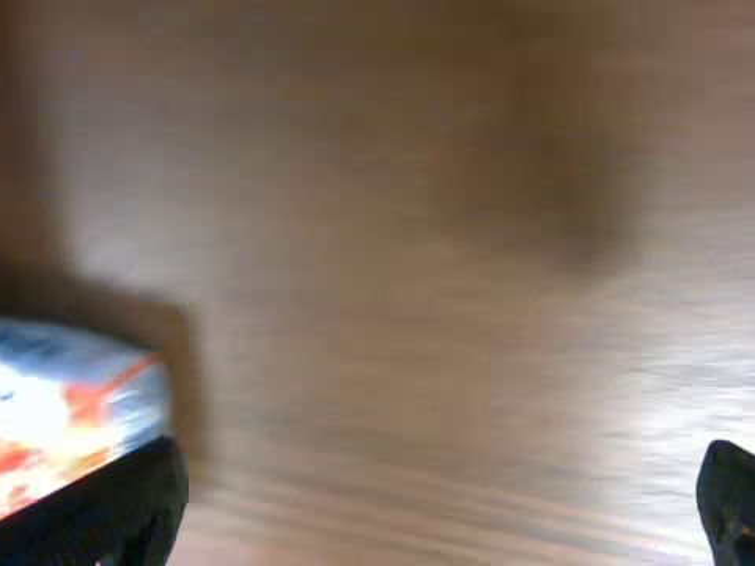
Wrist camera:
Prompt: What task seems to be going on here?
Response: The gripper seems to be picking up or putting down an item on a brown surface, though the photo doesn't show which.

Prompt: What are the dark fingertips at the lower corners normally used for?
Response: They are used for gripping and holding objects.

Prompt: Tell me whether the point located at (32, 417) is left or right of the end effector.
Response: Left

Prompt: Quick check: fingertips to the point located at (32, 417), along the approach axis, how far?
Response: 0.034m

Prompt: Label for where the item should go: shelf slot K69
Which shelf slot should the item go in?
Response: Shelf slot K69

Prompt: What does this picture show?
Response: A blurry close view of a brown, wood-like surface, with a shiny white and orange item at the left edge and dark gripper fingertips at the lower corners.

